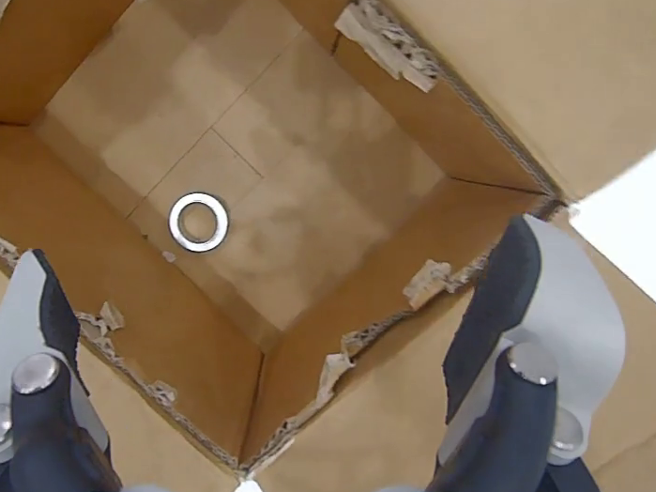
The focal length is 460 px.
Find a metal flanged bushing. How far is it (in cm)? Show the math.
Pixel: (212, 202)
Endpoints: (198, 192), (198, 253)
Size in pixels = 253 − 192 = 61 px
Actual size ≈ 5.2 cm
Depth = focal length × actual size / size in pixels = 460 × 5.2 / 61 = 39.2 cm
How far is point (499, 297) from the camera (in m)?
0.09
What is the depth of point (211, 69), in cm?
37.8
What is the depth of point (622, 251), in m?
0.39
